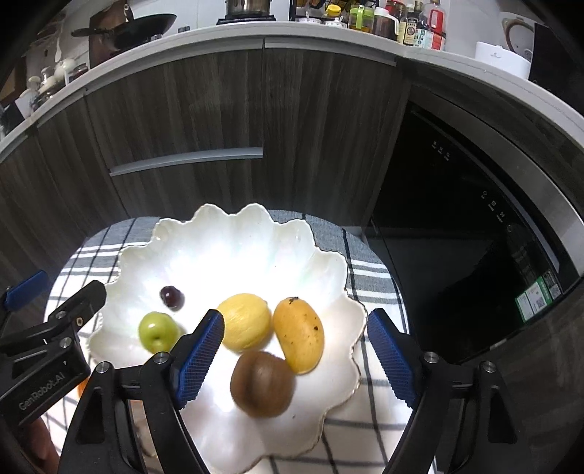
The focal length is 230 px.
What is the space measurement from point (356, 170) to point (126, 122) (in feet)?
2.589

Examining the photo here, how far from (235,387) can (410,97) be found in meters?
0.722

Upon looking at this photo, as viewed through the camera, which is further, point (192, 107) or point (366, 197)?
point (366, 197)

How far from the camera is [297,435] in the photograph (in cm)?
14.1

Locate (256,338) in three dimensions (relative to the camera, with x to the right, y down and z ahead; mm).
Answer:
(-36, 81, 196)

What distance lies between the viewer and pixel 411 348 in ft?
0.258

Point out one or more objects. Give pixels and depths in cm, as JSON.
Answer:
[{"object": "mango", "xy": [299, 333], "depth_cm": 19.6}, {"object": "green apple", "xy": [158, 331], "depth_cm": 18.3}, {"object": "lemon", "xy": [244, 320], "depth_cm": 19.3}, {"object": "black appliance door", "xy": [455, 226], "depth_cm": 38.6}, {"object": "dark plum", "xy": [172, 296], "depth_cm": 23.2}, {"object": "white scalloped bowl", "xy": [233, 256], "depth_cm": 28.0}]

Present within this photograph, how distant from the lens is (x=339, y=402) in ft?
0.477

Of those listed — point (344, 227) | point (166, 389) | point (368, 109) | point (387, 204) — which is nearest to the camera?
point (166, 389)

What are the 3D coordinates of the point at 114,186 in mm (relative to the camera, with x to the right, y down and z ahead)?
(-696, -249, 634)

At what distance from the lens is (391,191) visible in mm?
663

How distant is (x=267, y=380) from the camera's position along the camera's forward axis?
0.161 metres

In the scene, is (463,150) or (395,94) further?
(395,94)

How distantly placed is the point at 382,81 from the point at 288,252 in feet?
1.899

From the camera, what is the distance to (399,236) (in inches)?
25.28

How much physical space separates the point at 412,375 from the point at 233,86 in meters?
0.663

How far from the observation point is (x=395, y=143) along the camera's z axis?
58.9 centimetres

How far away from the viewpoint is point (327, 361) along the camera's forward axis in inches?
7.69
